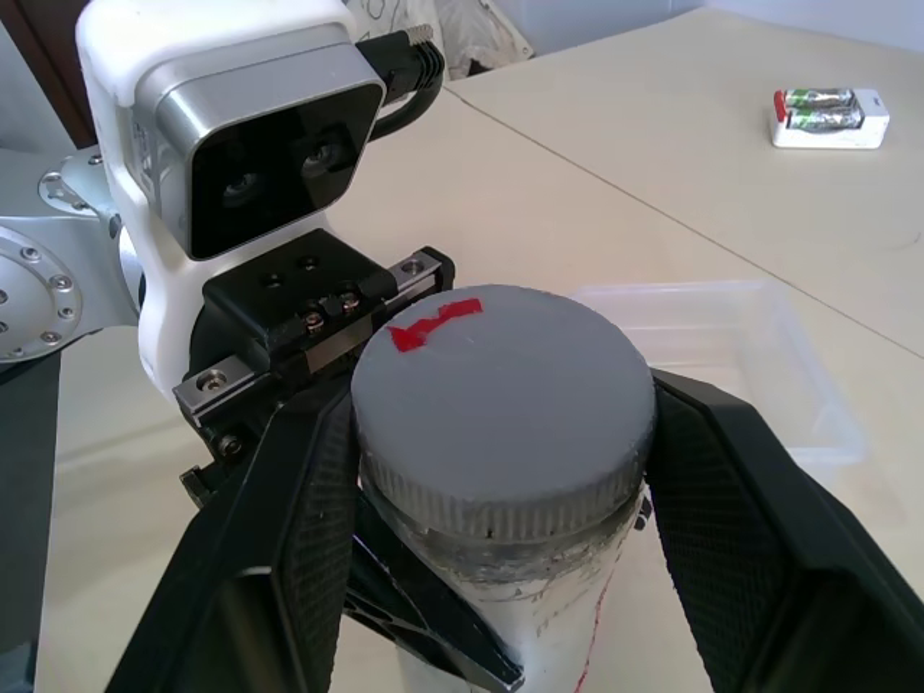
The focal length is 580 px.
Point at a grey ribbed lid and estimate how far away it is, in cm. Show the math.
Location: (506, 429)
Edges: (355, 413), (654, 413)
Apparent size = 654 − 355 = 299 px
True size ≈ 4.3 cm
Depth = focal length × true size ÷ apparent size = 580 × 4.3 ÷ 299 = 8.3 cm
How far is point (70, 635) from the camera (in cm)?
21.6
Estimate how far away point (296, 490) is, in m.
0.068
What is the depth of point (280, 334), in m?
0.119
